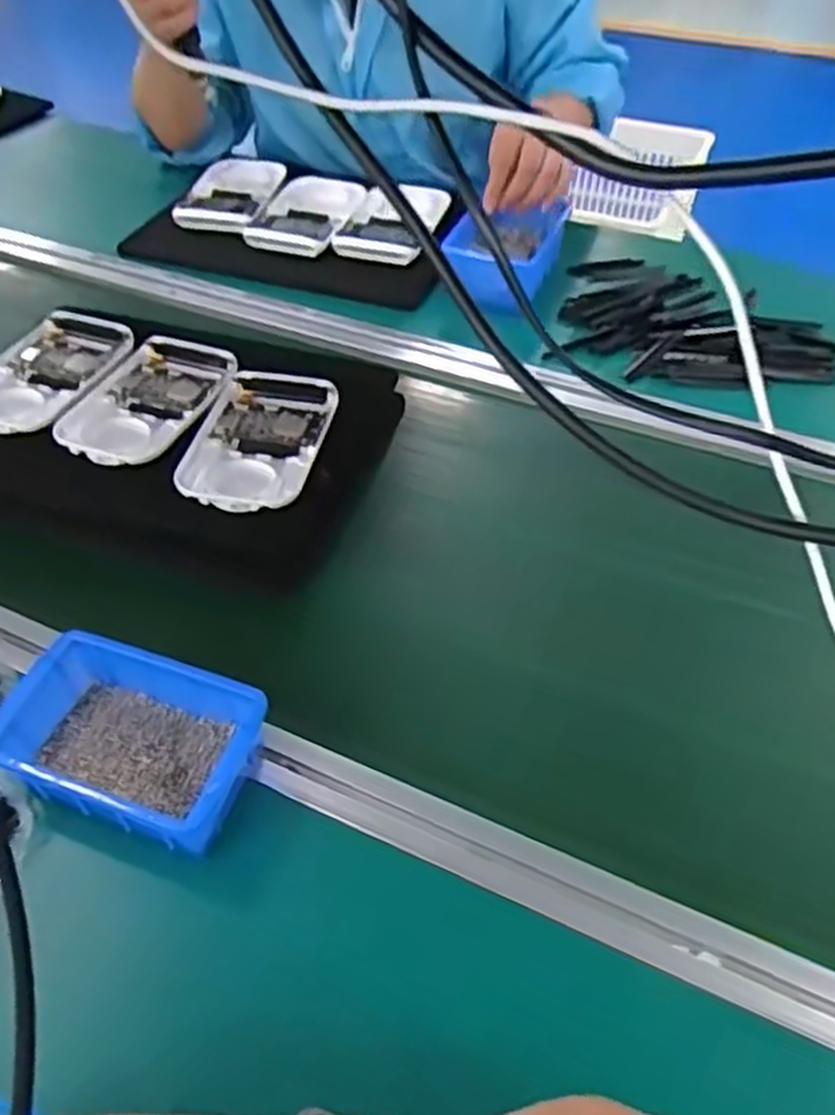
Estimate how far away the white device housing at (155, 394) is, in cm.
67.6
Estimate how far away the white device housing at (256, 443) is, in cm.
64.0
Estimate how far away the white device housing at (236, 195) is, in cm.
94.0
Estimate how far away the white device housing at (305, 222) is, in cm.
91.6
